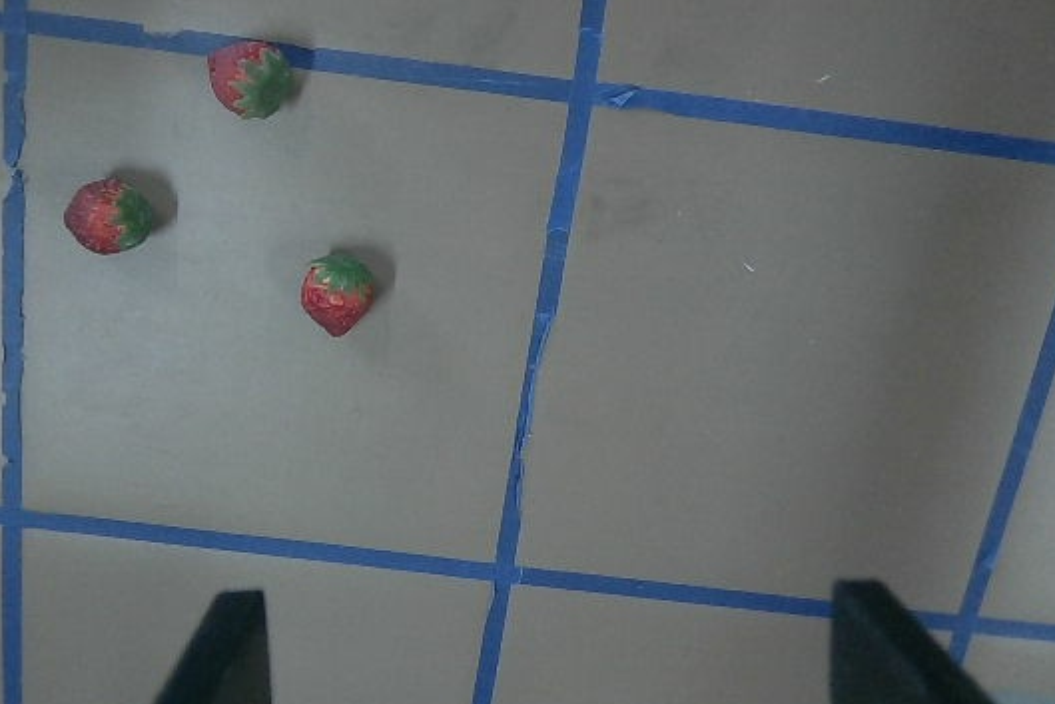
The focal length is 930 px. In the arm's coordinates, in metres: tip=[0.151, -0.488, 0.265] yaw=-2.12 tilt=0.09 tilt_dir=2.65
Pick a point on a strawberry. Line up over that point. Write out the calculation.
Strawberry: pixel (340, 290)
Spot straight below the gripper: (502, 289)
Error right in the picture ≈ -0.070 m
Error up in the picture ≈ 0.007 m
Picture right, in the arm's axes = (cos(yaw), sin(yaw)) = (cos(-2.12), sin(-2.12)) = (-0.522, -0.853)
Picture up, in the arm's axes = (-sin(yaw), cos(yaw)) = (0.853, -0.522)
Move = error right × picture right + error up × picture up = -0.070 × (-0.522, -0.853) + 0.007 × (0.853, -0.522) = (0.043, 0.056) m
Target = tip + move = (0.151, -0.488) + (0.043, 0.056) = (0.194, -0.432) m
Length of the move = √(0.043² + 0.056²) = 0.071 m
Lined up already (within 0.02 m)? 0.071 ≥ 0.02, so no
